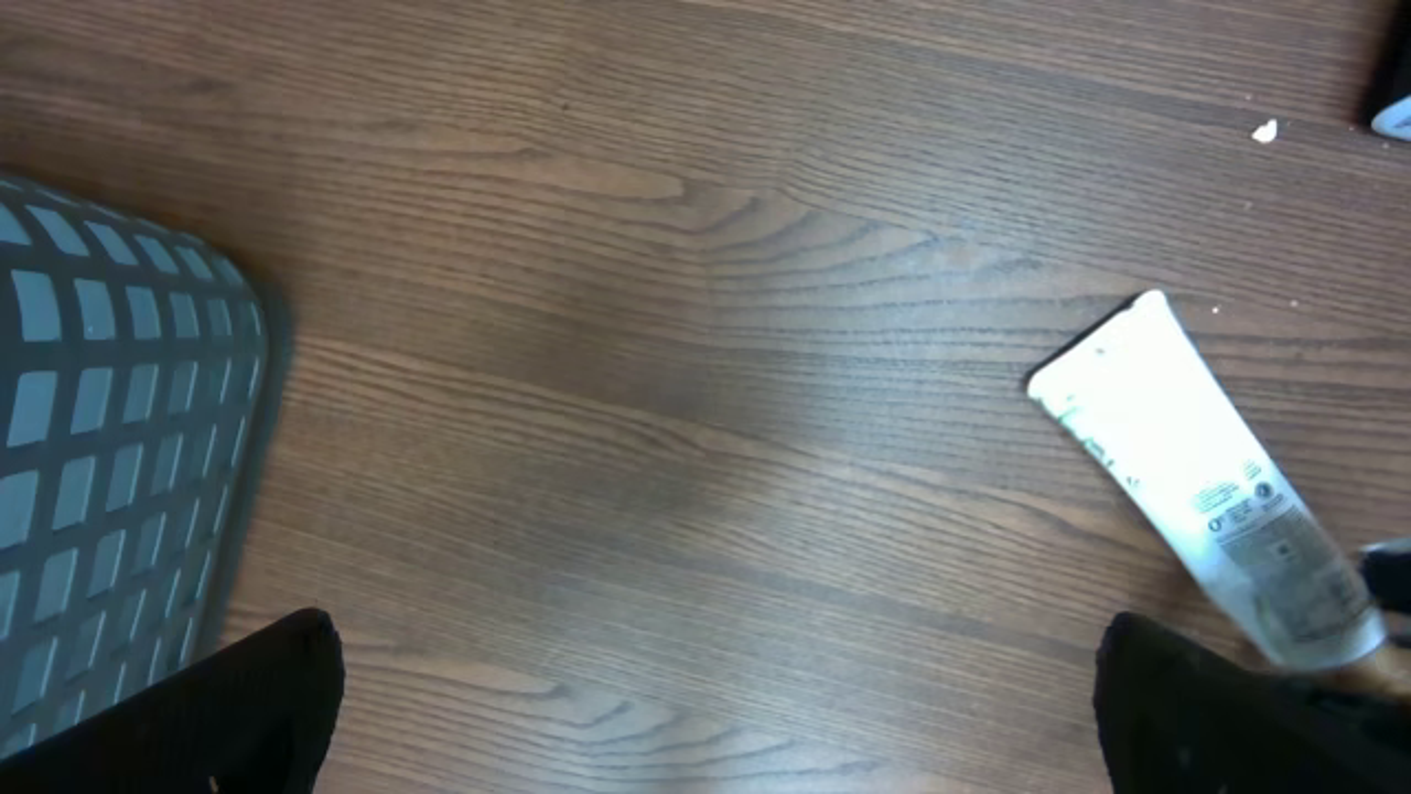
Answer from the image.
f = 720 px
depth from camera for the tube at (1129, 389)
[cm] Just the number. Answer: 36.7
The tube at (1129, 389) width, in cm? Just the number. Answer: 6.6
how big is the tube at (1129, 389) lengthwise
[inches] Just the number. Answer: 7.8
